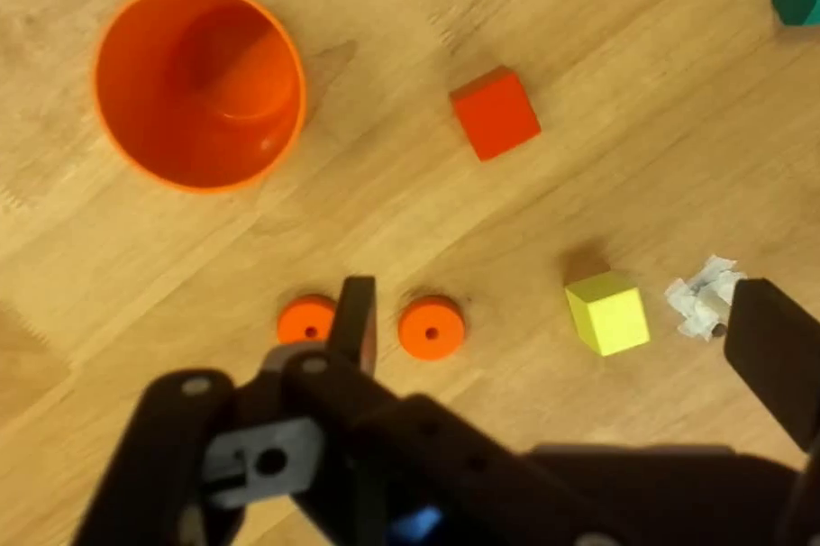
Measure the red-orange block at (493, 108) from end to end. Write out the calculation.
Actual span: about 3.6 cm
Edge pixels: (478, 79), (513, 147)
Span in the image = sqrt((513 - 478)^2 + (147 - 79)^2) = 76 px
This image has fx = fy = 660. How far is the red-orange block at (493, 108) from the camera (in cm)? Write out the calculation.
Distance = focal length * actual span / span in the image = 660 * 3.6 / 76 = 31.3 cm
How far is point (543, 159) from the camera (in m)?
0.347
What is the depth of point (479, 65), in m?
0.328
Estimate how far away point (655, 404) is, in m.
0.402
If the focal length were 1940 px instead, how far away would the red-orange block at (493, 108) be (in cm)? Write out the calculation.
Distance = focal length * actual span / span in the image = 1940 * 3.6 / 76 = 91.9 cm
